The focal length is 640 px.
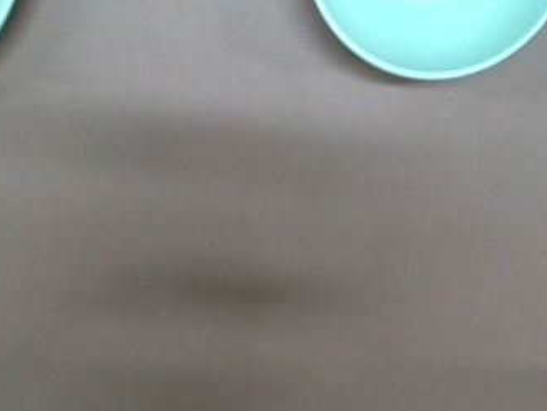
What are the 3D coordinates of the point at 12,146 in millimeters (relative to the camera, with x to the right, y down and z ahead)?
(-161, -36, 392)

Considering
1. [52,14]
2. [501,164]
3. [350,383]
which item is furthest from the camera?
[350,383]

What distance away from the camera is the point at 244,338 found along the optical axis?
1.404ft

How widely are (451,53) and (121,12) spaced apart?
18.9 centimetres

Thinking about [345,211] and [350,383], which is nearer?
[345,211]

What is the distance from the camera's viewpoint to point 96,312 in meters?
0.420

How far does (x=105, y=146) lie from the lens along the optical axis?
0.394m

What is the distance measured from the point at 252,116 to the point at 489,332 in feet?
0.704

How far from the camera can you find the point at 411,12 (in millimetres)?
373

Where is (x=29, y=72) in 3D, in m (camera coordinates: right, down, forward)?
(-0.146, -0.080, 0.382)

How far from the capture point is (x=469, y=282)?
424 mm

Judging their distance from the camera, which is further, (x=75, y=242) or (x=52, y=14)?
(x=75, y=242)

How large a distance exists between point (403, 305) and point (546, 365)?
0.111m

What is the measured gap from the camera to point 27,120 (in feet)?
1.273

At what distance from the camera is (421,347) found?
0.435 metres

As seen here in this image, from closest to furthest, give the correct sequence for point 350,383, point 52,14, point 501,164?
point 52,14, point 501,164, point 350,383

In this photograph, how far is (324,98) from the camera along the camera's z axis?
1.288 ft

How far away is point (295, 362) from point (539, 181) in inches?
7.72

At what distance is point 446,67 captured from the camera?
0.349m

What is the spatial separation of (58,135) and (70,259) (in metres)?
0.080

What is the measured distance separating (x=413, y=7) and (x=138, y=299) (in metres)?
0.247

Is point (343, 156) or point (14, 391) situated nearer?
point (343, 156)

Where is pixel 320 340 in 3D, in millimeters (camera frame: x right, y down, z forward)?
(31, 91, 430)
